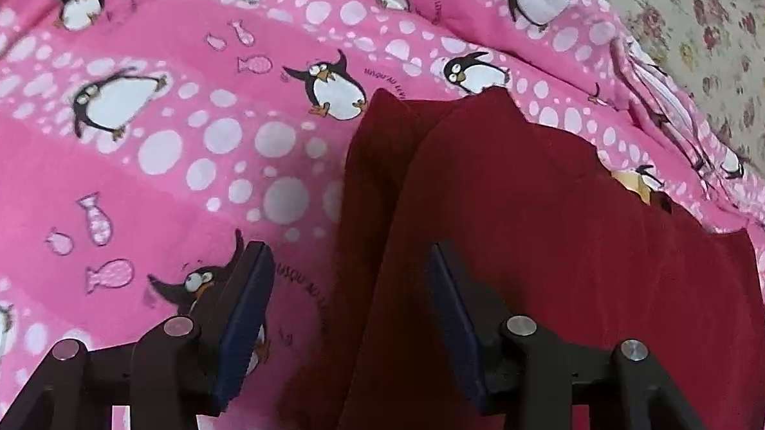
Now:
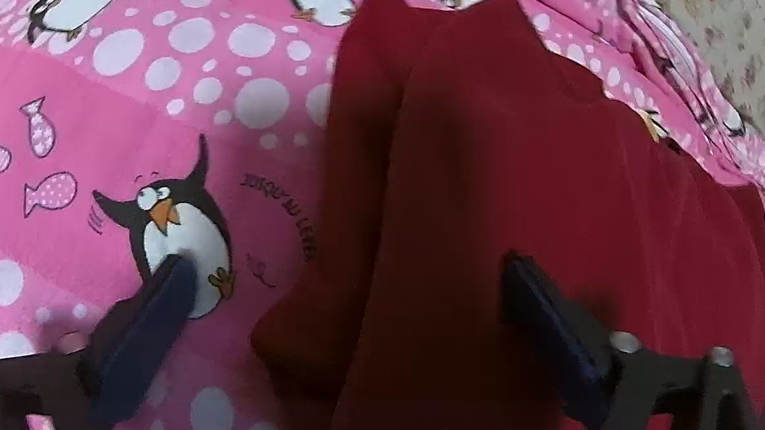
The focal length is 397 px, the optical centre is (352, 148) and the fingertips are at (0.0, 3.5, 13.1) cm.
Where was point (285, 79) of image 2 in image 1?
[305, 177]
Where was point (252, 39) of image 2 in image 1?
[275, 138]
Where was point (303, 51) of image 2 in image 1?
[320, 148]
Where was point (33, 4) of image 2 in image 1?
[74, 93]
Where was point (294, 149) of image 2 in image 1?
[313, 241]
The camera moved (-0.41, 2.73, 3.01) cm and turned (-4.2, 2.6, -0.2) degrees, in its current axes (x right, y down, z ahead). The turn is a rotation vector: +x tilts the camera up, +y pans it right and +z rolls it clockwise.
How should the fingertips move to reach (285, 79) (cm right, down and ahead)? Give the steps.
Same point in image 1: (305, 177)
Lens distortion: small
Without the rotation = (305, 177) rotated by (4.2, -2.6, 0.2) degrees = (287, 148)
Disparity in y = 148 - 79 = 69 px
Pixels from centre = 148 - 148 = 0 px
Depth = (focal length * move down - pixels from centre * move ahead) / disparity = (397 * 2.73 - 0 * 3.01) / 69 = (1083.81 - 0) / 69 = 1083.81 / 69 = 15.7 cm
Right of the camera = (x - centre x) * depth / focal length = (285 - 352) * 15.7 / 397 = -2.6 cm
Down from the camera = (y - centre y) * depth / focal length = (79 - 148) * 15.7 / 397 = -2.7 cm
From the fingertips = (right, down, depth) - fingertips = (-2.6, -2.7, 15.7) - (0.0, 3.5, 13.1) = (-2.6, -6.2, 2.6) cm
Between the fingers? no
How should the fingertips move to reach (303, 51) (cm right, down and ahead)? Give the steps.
Same point in image 1: (320, 148)
Lens distortion: small
Without the rotation = (320, 148) rotated by (4.2, -2.6, 0.2) degrees = (302, 119)
Disparity in y = 119 - 51 = 68 px
Pixels from centre = 119 - 148 = -29 px
Depth = (focal length * move down - pixels from centre * move ahead) / disparity = (397 * 2.73 - (-29) * 3.01) / 68 = (1083.81 - (-87.29)) / 68 = 1171.1 / 68 = 17.2 cm
Right of the camera = (x - centre x) * depth / focal length = (303 - 352) * 17.2 / 397 = -2.1 cm
Down from the camera = (y - centre y) * depth / focal length = (51 - 148) * 17.2 / 397 = -4.2 cm
From the fingertips = (right, down, depth) - fingertips = (-2.1, -4.2, 17.2) - (0.0, 3.5, 13.1) = (-2.1, -7.7, 4.1) cm
Between the fingers? no
